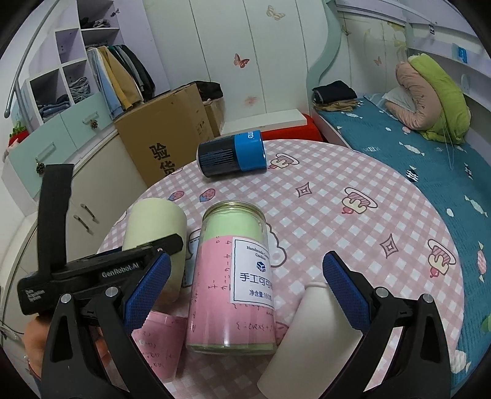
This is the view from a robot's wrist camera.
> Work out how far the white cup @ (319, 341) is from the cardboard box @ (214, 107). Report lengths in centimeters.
140.1 centimeters
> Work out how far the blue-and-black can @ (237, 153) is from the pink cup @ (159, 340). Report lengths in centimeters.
26.5 centimeters
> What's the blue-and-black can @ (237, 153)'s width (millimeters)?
60 millimeters
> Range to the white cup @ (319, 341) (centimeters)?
8.3 centimeters
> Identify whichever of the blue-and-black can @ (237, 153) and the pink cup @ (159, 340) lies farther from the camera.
the blue-and-black can
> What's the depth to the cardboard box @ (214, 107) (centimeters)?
123.7 centimeters
